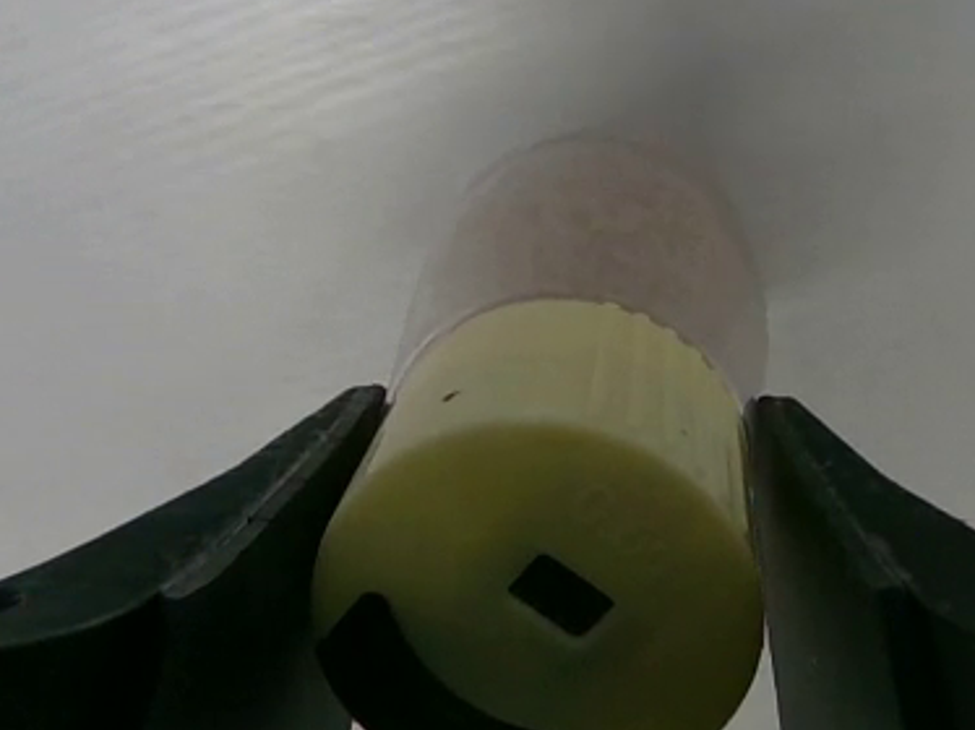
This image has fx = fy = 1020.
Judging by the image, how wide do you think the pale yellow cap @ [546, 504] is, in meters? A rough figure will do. My estimate is 0.05 m.
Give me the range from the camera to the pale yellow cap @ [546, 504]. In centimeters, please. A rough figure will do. It's about 10 cm away.
